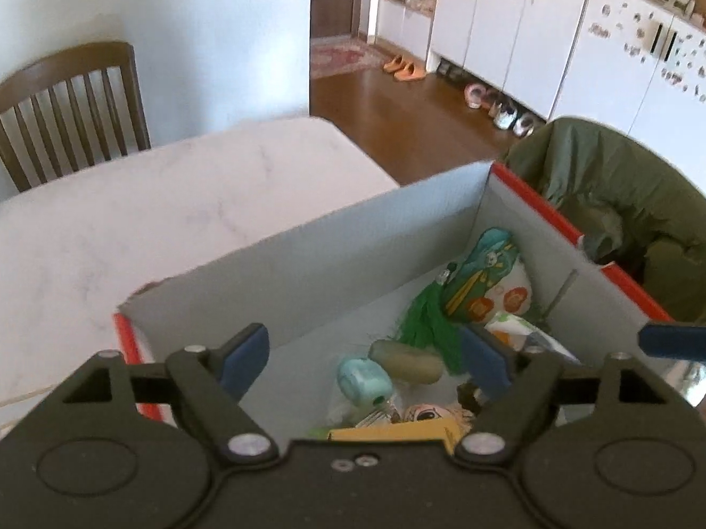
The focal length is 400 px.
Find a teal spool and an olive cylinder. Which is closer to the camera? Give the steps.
Teal spool: at (364, 382), depth ≈ 22.1 cm
Olive cylinder: at (409, 361), depth ≈ 25.0 cm
Compare the depths: 22.1 < 25.0
Closer to the camera: teal spool
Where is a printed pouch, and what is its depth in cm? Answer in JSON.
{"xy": [489, 285], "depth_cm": 28.4}
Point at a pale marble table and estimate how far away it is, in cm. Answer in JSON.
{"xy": [111, 216], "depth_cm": 36.4}
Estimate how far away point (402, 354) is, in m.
0.252
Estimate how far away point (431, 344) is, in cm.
29.6
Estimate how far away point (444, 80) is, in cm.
242.2
